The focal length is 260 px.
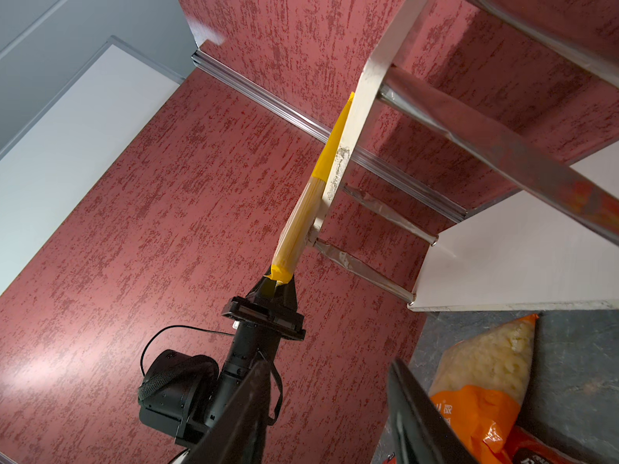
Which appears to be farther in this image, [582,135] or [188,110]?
[188,110]

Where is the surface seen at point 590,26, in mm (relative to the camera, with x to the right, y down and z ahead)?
(359, -246, 305)

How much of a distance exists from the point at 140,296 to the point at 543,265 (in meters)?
0.819

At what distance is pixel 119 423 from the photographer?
2.078 ft

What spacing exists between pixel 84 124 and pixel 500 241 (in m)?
1.080

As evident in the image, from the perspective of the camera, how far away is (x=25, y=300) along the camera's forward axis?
680 millimetres

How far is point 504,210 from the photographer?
1.433ft

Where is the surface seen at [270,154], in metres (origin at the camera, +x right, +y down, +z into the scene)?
(-0.115, -0.221, 0.795)

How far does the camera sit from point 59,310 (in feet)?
2.222

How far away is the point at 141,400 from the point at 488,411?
385 mm

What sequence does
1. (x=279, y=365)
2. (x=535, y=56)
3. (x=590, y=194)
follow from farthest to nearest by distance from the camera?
1. (x=279, y=365)
2. (x=535, y=56)
3. (x=590, y=194)

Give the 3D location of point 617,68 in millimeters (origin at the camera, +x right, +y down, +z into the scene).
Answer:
(286, -142, 221)

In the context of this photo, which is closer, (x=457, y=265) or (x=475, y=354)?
(x=475, y=354)

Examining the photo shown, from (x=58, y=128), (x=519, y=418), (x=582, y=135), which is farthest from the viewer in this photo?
(x=58, y=128)

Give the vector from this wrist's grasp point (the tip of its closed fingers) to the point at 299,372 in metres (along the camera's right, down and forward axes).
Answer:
(-0.027, 0.281, 0.572)

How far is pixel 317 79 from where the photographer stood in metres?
0.642

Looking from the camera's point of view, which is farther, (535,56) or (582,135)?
(582,135)

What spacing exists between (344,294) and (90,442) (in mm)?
651

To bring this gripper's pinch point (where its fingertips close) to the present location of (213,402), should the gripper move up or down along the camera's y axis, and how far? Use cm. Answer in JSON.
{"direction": "down", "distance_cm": 12.5}

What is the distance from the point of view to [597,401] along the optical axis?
24.9 cm

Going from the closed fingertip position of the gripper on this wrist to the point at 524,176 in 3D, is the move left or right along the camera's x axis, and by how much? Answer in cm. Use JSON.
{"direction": "right", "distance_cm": 15.0}

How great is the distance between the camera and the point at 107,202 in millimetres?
739

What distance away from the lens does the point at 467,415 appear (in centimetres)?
30.2

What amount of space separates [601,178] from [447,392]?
31.7 centimetres

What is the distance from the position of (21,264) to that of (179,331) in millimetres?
428

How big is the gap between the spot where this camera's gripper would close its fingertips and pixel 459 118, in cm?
18.2

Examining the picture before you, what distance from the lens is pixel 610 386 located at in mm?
245
